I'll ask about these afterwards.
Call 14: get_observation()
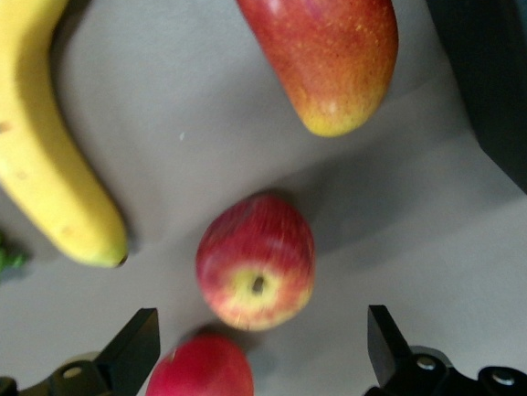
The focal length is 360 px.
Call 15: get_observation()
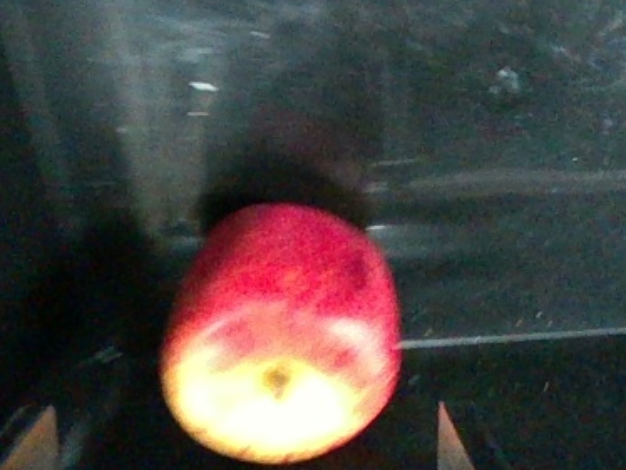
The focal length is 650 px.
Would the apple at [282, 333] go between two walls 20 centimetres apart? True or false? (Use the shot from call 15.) True
